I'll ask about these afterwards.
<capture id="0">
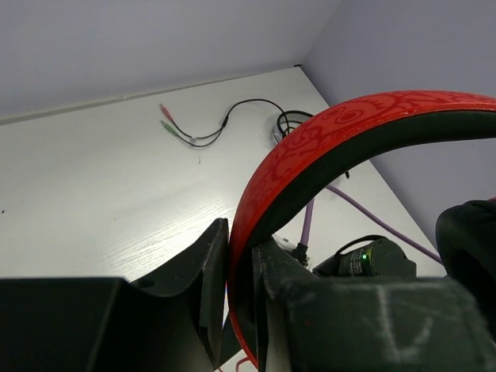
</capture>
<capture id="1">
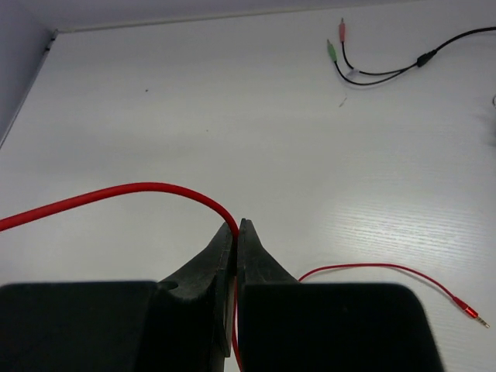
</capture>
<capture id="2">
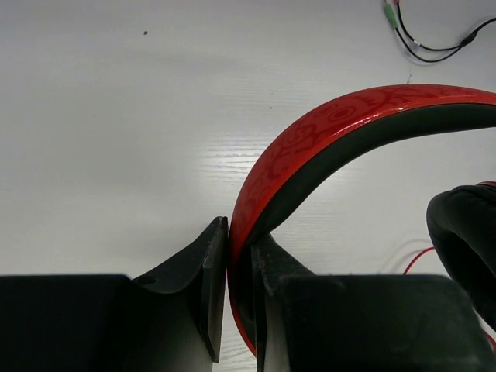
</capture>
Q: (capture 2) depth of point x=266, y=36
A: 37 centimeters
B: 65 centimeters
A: A
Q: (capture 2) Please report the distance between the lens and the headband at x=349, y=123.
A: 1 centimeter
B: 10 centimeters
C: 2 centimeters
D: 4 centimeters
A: B
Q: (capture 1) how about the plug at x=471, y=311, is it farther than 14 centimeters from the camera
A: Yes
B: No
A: A
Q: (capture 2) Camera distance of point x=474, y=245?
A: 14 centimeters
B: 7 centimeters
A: A
